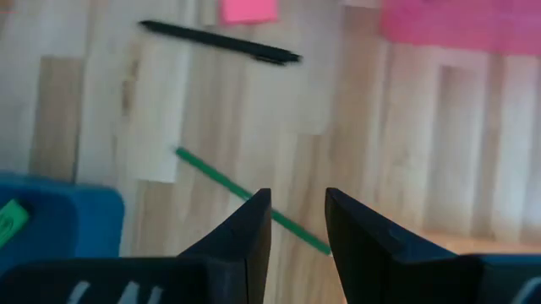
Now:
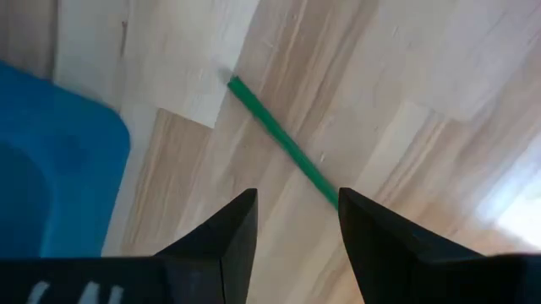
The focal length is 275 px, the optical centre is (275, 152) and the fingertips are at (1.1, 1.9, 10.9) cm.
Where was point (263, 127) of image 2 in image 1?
[204, 175]
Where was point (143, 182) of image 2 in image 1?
[136, 233]
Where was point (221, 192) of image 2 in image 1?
[188, 227]
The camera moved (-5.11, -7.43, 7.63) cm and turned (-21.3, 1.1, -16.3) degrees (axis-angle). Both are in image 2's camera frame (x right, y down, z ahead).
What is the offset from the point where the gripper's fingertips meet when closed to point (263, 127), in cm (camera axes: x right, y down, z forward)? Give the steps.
Same point in image 1: (204, 175)
Lens distortion: small
With the camera's turn undone = (204, 175) rotated by (21.3, -1.1, 16.3) degrees = (206, 48)
Shift in y = 48 − 127 = -79 px
Pixels from centre = 48 − 152 = -104 px
Depth = (focal length × move down − pixels from centre × move ahead) ÷ shift = (275 × (-7.43) − (-104) × 7.63) ÷ (-79) = (-2043.25 − (-793.52)) ÷ (-79) = -1249.73 ÷ (-79) = 15.8 cm
Right of the camera = (x − centre x) × depth ÷ focal length = (263 − 275) × 15.8 ÷ 275 = -0.7 cm
Down from the camera = (y − centre y) × depth ÷ focal length = (127 − 152) × 15.8 ÷ 275 = -1.4 cm
From the fingertips = (right, down, depth) − fingertips = (-0.7, -1.4, 15.8) − (1.1, 1.9, 10.9) = (-1.8, -3.3, 4.9) cm
Between the fingers? no
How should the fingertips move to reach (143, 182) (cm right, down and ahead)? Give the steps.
Same point in image 1: (136, 233)
Lens distortion: small
With the camera's turn undone = (136, 233) rotated by (21.3, -1.1, 16.3) degrees = (128, 87)
Shift in y = 87 − 182 = -95 px
Pixels from centre = 87 − 152 = -65 px
Depth = (focal length × move down − pixels from centre × move ahead) ÷ shift = (275 × (-7.43) − (-65) × 7.63) ÷ (-95) = (-2043.25 − (-495.95)) ÷ (-95) = -1547.3 ÷ (-95) = 16.3 cm
Right of the camera = (x − centre x) × depth ÷ focal length = (143 − 275) × 16.3 ÷ 275 = -7.8 cm
Down from the camera = (y − centre y) × depth ÷ focal length = (182 − 152) × 16.3 ÷ 275 = 1.8 cm
From the fingertips = (right, down, depth) − fingertips = (-7.8, 1.8, 16.3) − (1.1, 1.9, 10.9) = (-8.9, -0.1, 5.4) cm
Between the fingers? no
